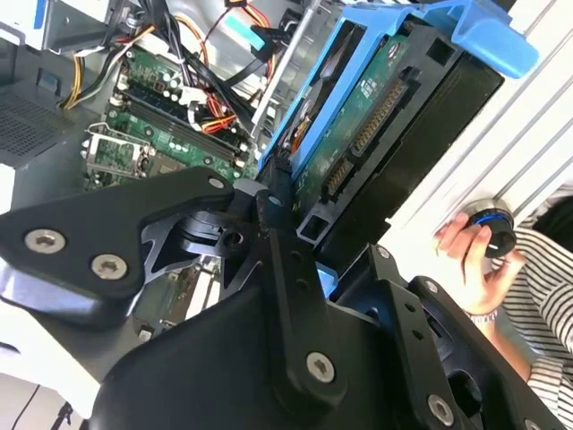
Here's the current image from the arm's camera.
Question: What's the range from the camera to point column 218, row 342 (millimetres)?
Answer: 65

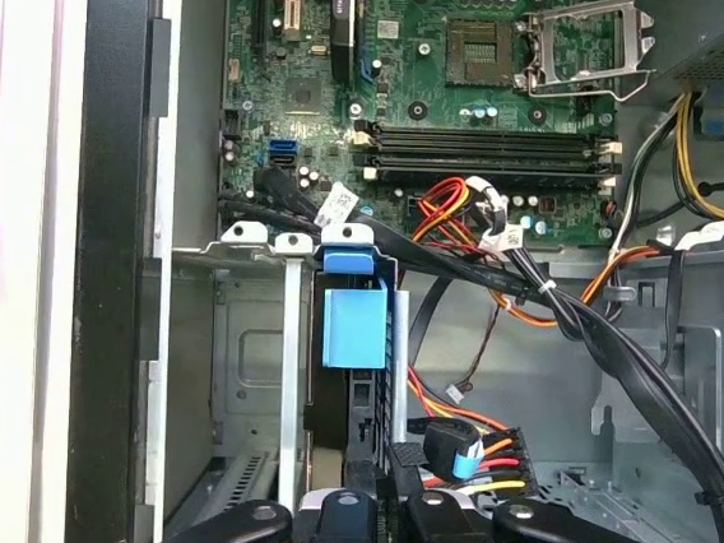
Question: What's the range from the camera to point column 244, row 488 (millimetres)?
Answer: 251

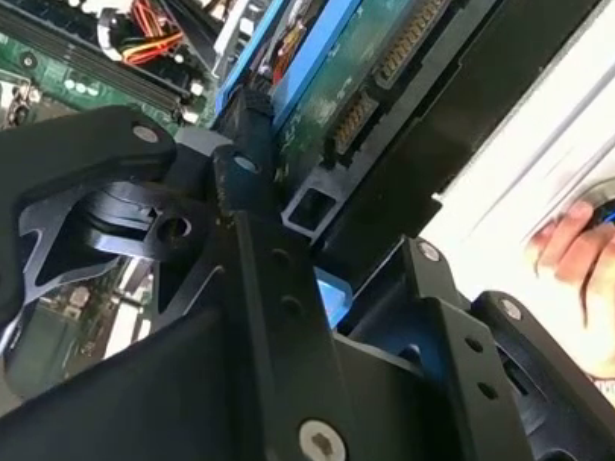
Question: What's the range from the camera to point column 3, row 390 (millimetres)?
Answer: 66

